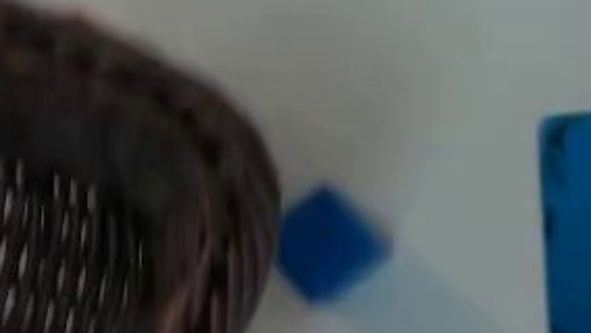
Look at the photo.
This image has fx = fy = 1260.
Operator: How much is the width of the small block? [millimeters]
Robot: From the image, the width of the small block is estimated at 33 millimeters.
